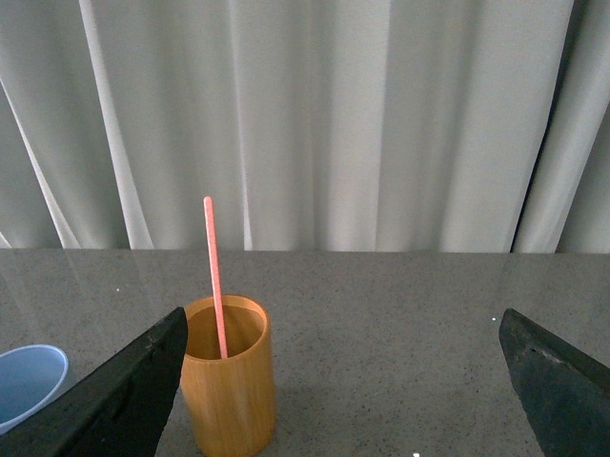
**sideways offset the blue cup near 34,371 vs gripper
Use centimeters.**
Left 24.8 centimeters

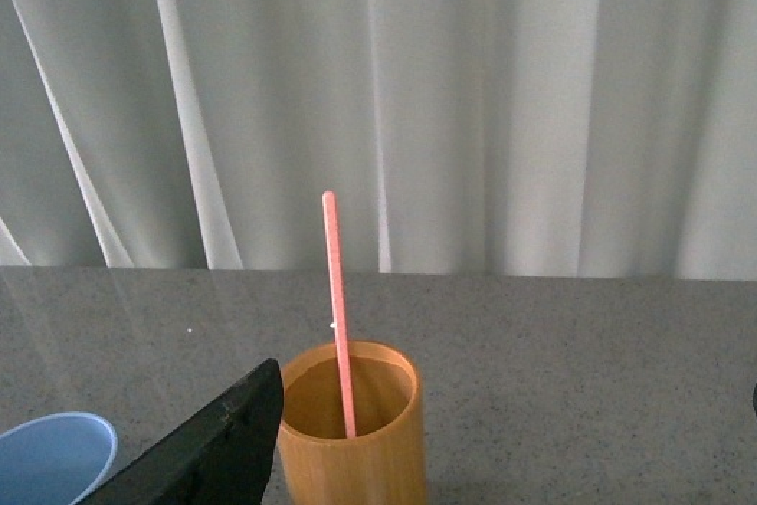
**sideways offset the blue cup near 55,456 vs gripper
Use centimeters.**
Left 24.7 centimeters

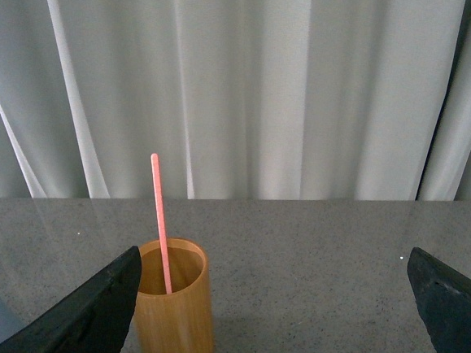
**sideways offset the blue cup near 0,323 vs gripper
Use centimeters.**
Left 21.7 centimeters

